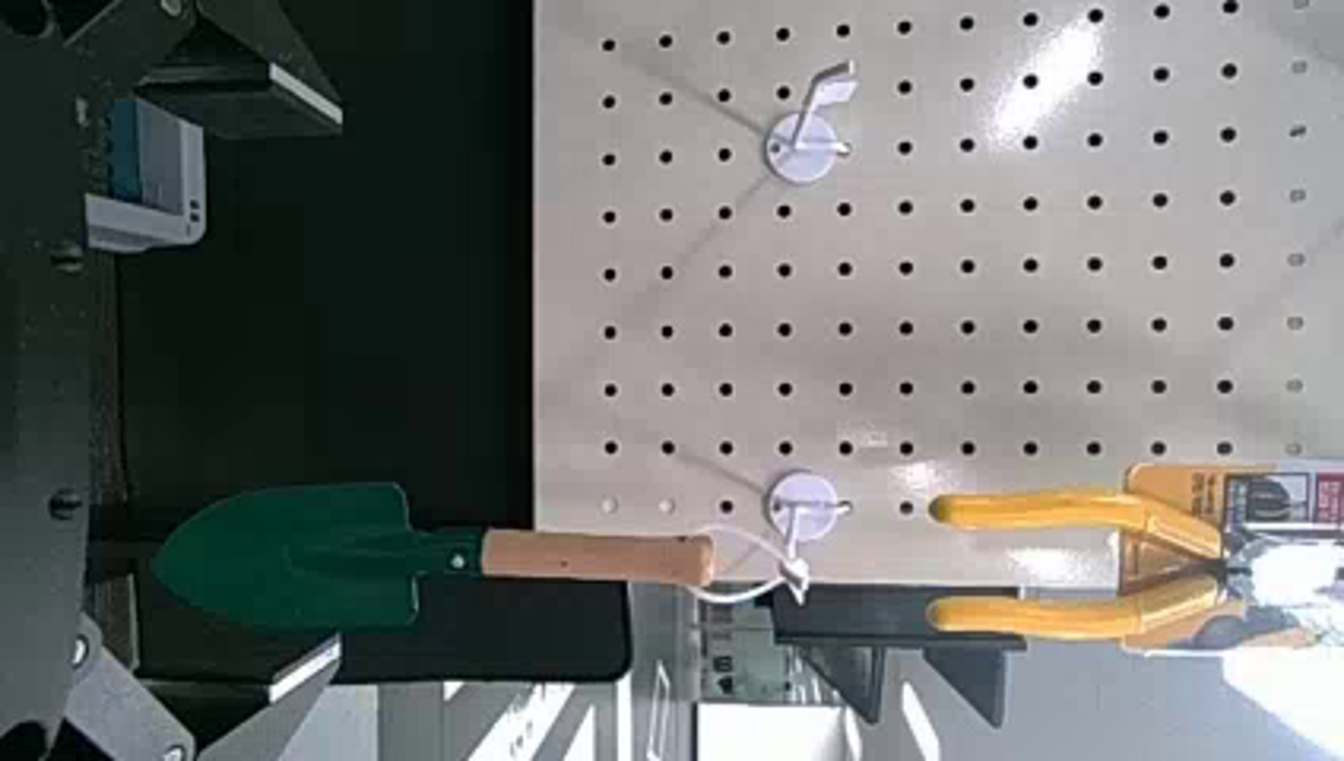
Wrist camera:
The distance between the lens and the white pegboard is 32.9cm.
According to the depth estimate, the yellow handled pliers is 23.5cm from the camera.
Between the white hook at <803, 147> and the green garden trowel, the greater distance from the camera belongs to the white hook.
